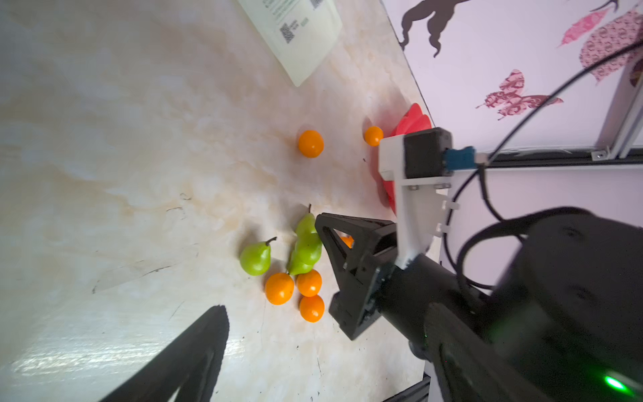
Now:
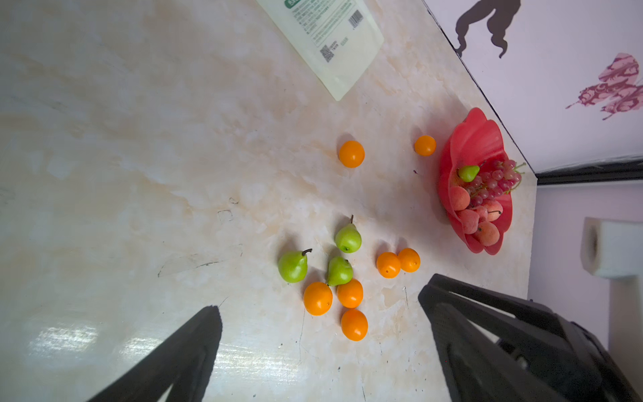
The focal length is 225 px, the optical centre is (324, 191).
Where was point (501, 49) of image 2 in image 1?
[436, 50]
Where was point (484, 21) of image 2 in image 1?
[425, 21]
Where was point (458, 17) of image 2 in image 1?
[404, 12]
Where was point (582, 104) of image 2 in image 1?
[486, 106]
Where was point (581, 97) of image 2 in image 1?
[486, 101]
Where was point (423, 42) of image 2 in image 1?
[375, 32]
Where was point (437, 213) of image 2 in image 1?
[380, 197]
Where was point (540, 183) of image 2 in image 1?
hidden
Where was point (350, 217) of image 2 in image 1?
[307, 206]
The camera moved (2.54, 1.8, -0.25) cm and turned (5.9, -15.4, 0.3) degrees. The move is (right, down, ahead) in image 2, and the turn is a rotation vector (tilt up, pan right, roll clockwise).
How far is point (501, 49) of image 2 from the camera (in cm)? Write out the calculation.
Same point in image 1: (436, 50)
Lens distortion: small, but non-square pixels can throw off triangulation
Estimated depth ≈ 49.2 cm
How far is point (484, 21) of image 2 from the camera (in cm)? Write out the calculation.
Same point in image 1: (425, 21)
Lens distortion: small, but non-square pixels can throw off triangulation
Estimated depth ≈ 45.9 cm
